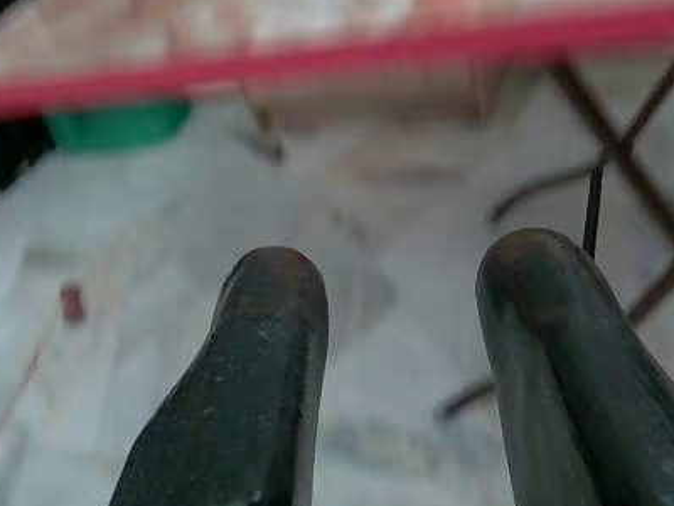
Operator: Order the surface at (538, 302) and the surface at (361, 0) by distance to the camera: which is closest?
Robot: Looks like the surface at (538, 302).
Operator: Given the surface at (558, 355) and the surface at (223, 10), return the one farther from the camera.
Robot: The surface at (223, 10), by depth.
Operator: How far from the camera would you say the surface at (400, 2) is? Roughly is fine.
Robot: It's about 307 mm away.
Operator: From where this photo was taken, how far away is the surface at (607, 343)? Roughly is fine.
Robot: About 72 mm.
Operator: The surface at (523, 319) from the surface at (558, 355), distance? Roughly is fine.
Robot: Somewhere around 11 mm.
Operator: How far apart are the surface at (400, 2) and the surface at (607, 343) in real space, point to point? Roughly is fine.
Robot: My estimate is 265 mm.
